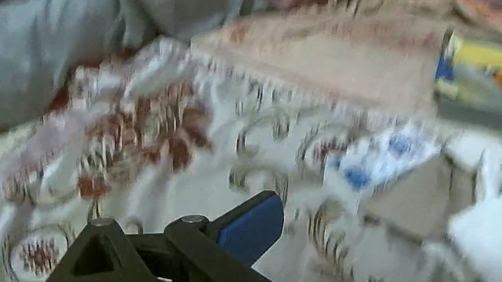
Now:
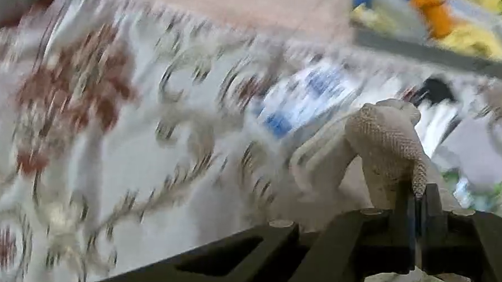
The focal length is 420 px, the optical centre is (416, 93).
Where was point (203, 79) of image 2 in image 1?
[283, 137]
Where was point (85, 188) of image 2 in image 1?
[145, 215]
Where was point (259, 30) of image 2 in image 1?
[340, 99]
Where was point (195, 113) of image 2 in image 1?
[272, 165]
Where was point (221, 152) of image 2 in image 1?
[295, 202]
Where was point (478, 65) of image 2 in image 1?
out of view
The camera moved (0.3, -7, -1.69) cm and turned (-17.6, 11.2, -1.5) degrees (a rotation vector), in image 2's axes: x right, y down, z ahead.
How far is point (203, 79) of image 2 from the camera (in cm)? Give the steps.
In image 1: (283, 137)
Lens distortion: too large to triangulate
Depth by eye ≈ 40.4 cm
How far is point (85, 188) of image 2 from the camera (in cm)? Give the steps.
In image 1: (145, 215)
Lens distortion: too large to triangulate
Depth by eye ≈ 27.5 cm
